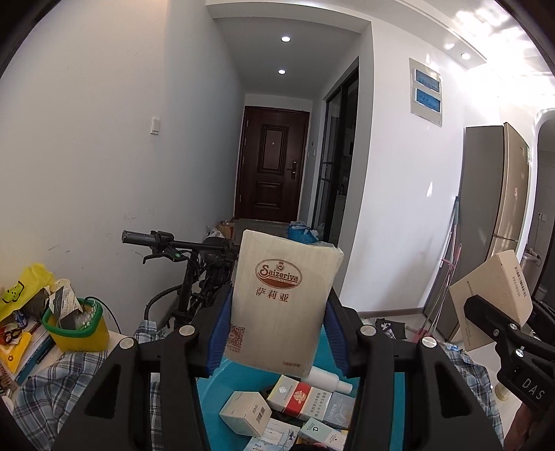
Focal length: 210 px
Q: Guess how far the Saizeriya tissue pack near (283, 298) is from the lens.
A: 10.3 cm
Q: Guess how far point (183, 113) is from the lens.
A: 122.0 cm
Q: Guess how far point (274, 221) is from the lens.
A: 419.3 cm
Q: Guess how far point (256, 139) is from the lens.
A: 370.2 cm
